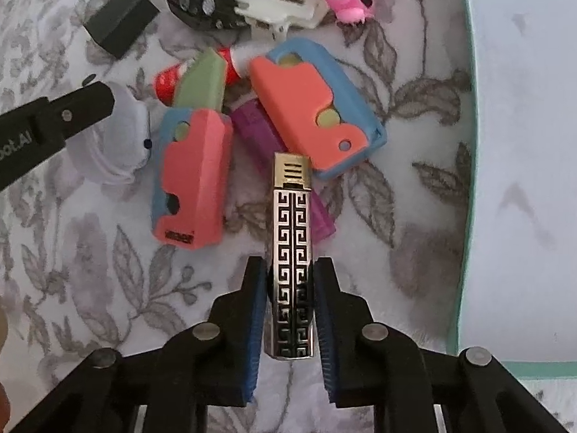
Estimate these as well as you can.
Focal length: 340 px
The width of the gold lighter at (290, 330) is 1.3 centimetres.
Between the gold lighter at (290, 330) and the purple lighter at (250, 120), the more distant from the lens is the purple lighter.
